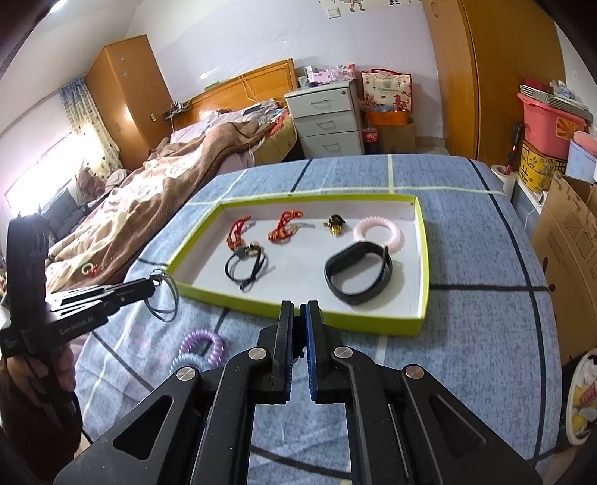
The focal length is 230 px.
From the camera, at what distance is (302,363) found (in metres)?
0.17

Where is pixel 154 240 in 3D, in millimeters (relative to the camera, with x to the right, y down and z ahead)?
(-276, -20, 385)

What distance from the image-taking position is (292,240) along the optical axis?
27.4 cm

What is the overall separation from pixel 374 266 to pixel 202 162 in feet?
2.75

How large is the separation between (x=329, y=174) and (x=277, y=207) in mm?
123

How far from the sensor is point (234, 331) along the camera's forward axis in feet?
0.66

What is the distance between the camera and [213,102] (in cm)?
166.6

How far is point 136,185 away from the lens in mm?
1145

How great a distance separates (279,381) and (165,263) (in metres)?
0.32

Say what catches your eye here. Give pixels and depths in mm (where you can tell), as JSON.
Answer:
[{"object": "green-rimmed tray", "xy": [373, 323], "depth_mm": 152}, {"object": "pink spiral tie", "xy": [379, 230]}, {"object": "purple spiral tie", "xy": [203, 341]}, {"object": "black wristband", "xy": [358, 276], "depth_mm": 210}]

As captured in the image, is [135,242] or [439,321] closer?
[439,321]

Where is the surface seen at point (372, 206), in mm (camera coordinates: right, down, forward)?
(88, -52, 252)

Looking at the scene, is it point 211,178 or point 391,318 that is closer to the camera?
point 391,318

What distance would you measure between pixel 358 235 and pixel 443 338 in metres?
0.14

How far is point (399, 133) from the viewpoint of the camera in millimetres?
1291

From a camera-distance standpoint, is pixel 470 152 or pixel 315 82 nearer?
pixel 470 152

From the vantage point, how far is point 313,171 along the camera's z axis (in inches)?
15.49

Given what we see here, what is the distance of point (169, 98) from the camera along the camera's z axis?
179.8cm
